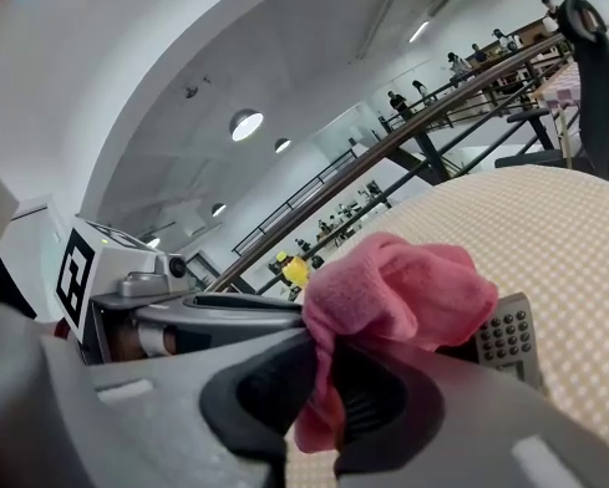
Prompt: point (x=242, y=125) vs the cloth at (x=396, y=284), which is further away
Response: point (x=242, y=125)

